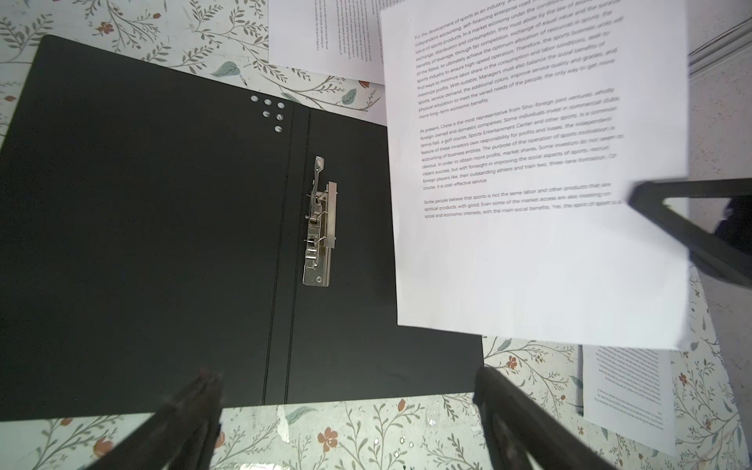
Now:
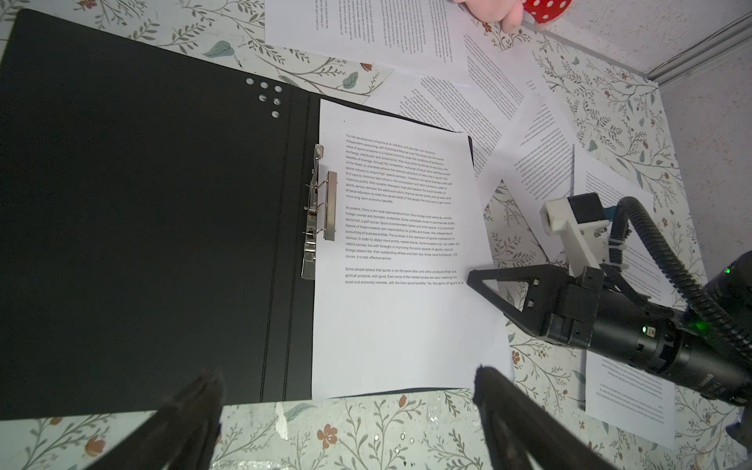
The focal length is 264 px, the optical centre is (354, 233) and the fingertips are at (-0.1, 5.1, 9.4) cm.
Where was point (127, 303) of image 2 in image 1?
[134, 307]
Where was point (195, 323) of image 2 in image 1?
[200, 327]
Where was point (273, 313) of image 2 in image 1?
[275, 318]
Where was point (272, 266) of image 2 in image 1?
[274, 272]
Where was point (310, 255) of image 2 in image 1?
[311, 261]
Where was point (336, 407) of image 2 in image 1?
[336, 410]
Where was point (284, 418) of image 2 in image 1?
[286, 421]
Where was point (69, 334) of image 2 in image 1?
[79, 337]
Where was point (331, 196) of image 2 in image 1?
[331, 205]
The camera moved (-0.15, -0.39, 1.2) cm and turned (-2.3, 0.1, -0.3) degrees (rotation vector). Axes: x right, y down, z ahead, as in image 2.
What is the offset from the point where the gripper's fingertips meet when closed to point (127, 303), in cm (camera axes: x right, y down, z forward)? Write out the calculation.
Match in image 1: (134, 307)
Lens distortion: small
With the camera's turn undone = (134, 307) rotated by (2.3, -0.1, 0.3) degrees = (135, 295)
Shift in x = 135 - 127 = 8 px, too small to triangulate
Depth by eye ~ 21.5 cm
Right of the camera ~ -18.5 cm
Down from the camera ~ 5.4 cm
Offset = (right, down, depth) - fingertips = (-18.5, 5.4, 21.5) - (-0.1, 5.1, 9.4) = (-18.4, 0.3, 12.1) cm
Would closing now pinch that exact spot? no
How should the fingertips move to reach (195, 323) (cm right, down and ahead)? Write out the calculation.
Match in image 1: (200, 327)
Lens distortion: small
With the camera's turn undone = (200, 327) rotated by (2.3, -0.1, 0.3) degrees = (201, 315)
Shift in y = 315 - 323 = -8 px, too small to triangulate
Depth by eye ~ 22.8 cm
Right of the camera ~ -13.7 cm
Down from the camera ~ 7.3 cm
Offset = (right, down, depth) - fingertips = (-13.7, 7.3, 22.8) - (-0.1, 5.1, 9.4) = (-13.6, 2.2, 13.4) cm
Would closing now pinch that exact spot? no
